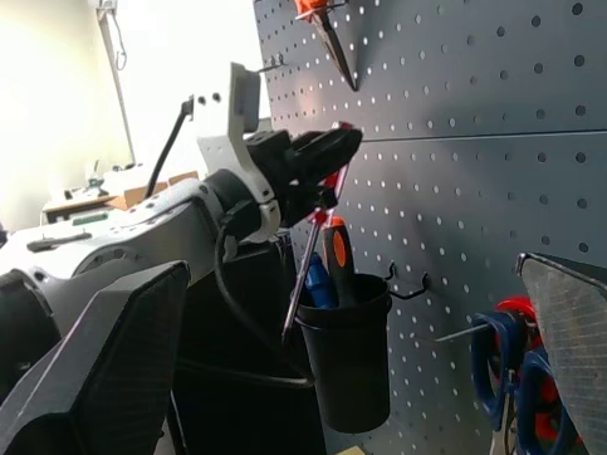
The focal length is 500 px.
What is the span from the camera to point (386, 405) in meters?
0.405

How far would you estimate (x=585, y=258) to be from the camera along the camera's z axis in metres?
0.254

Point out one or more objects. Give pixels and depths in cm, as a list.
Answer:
- black cup (346, 351): 37.7 cm

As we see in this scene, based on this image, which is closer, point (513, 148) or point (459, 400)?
point (513, 148)

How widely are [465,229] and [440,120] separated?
7.6 cm

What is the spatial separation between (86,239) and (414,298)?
0.871 ft

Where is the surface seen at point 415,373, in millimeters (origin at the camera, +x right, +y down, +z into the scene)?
(100, 132, 444)

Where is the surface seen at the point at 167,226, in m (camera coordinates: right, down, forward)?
(-0.076, 0.000, 0.280)

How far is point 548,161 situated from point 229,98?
7.22 inches

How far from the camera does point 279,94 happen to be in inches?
23.36

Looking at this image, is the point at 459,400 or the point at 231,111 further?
the point at 459,400

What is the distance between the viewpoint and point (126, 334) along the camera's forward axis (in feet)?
0.244

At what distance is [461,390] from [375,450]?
0.232 m

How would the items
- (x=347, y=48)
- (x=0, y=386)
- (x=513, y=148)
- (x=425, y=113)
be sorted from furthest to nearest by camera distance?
(x=347, y=48) → (x=425, y=113) → (x=513, y=148) → (x=0, y=386)

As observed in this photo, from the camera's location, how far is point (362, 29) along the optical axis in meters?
0.394

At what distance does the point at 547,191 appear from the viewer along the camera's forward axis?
267 millimetres

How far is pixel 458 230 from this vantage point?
1.137 ft

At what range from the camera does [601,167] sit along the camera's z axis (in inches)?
9.25
